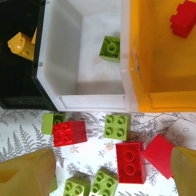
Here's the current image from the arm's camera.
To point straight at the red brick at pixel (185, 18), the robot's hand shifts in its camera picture up.
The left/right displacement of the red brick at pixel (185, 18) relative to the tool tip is 3.5in to the right.
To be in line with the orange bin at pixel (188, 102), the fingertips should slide 3.3in to the right.
